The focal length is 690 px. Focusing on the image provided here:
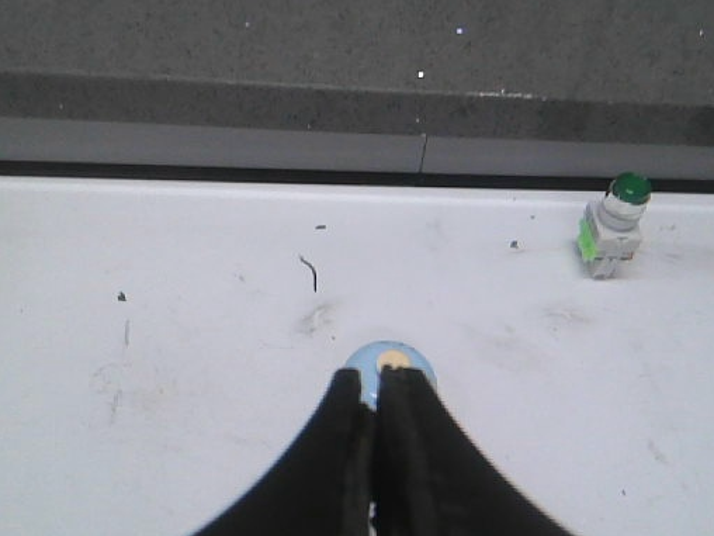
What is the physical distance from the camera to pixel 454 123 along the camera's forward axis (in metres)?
0.489

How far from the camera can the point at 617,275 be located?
49.8 centimetres

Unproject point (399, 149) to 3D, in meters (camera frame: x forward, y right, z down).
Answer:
(0.524, 0.033, -0.090)

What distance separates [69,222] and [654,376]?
41.2 centimetres

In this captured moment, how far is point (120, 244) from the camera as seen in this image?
1.599 feet

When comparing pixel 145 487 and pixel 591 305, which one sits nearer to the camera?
pixel 145 487

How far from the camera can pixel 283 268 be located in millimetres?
483

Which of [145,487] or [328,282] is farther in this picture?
[328,282]

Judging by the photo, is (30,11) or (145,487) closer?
(145,487)

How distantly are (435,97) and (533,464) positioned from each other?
24.6 centimetres

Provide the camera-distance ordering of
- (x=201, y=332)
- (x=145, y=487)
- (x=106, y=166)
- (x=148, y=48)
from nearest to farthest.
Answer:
(x=145, y=487) < (x=201, y=332) < (x=148, y=48) < (x=106, y=166)

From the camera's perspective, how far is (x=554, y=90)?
47.7cm

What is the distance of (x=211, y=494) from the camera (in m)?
0.380

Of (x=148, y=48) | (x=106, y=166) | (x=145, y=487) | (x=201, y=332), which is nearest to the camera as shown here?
(x=145, y=487)

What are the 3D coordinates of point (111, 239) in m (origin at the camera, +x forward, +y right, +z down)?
(0.490, -0.171, -0.020)

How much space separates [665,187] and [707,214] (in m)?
0.038

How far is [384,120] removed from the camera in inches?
19.14

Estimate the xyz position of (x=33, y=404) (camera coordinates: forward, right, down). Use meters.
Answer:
(0.408, -0.186, 0.078)

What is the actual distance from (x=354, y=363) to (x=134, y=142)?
0.234 metres

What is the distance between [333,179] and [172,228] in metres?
0.129

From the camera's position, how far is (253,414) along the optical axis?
0.412m

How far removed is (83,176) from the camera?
52.7 centimetres

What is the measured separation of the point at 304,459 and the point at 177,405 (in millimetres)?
342
